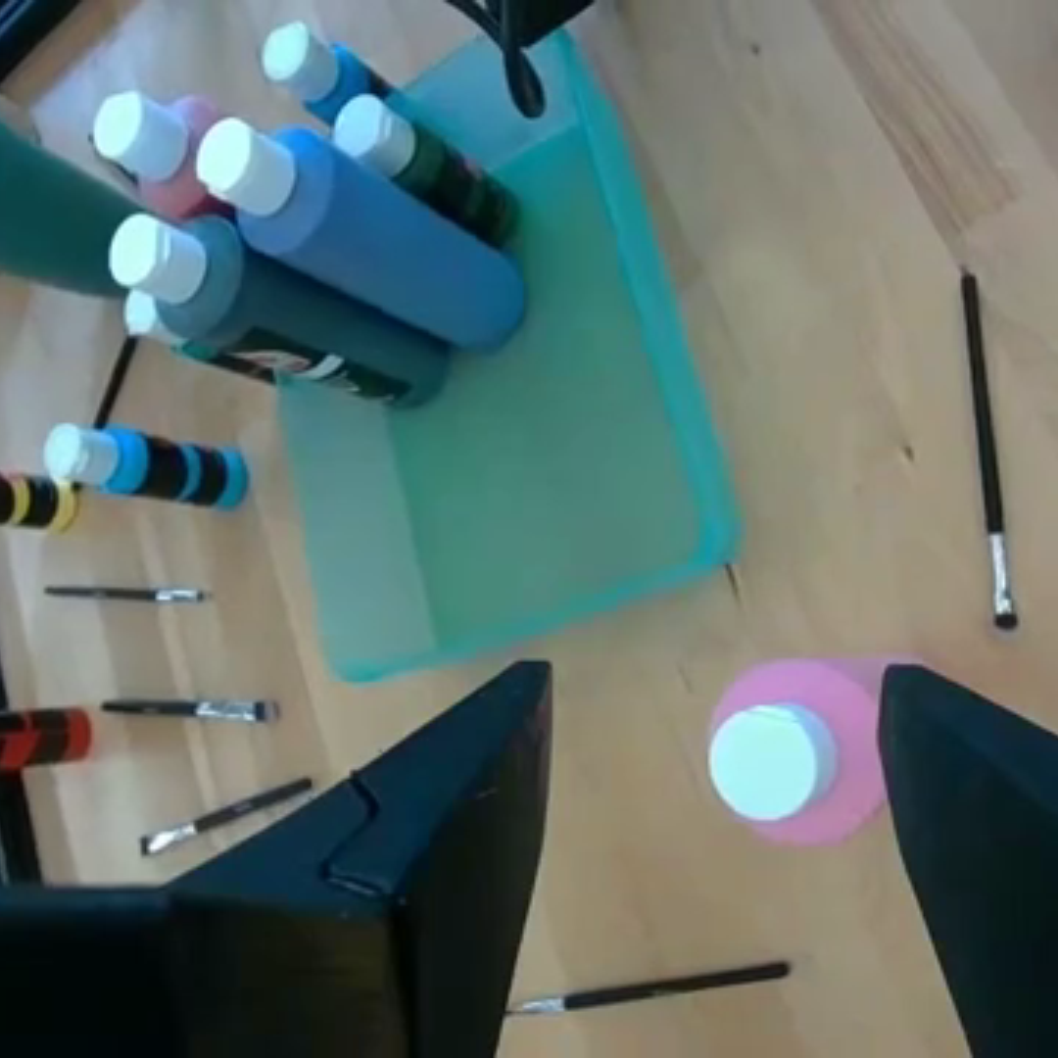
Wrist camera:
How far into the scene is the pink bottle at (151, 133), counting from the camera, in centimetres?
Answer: 35.9 centimetres
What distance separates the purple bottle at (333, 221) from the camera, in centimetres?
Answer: 35.5 centimetres
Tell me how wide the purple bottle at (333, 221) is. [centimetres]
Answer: 4.6 centimetres
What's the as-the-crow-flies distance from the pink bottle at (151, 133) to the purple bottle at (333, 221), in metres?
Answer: 0.079 metres
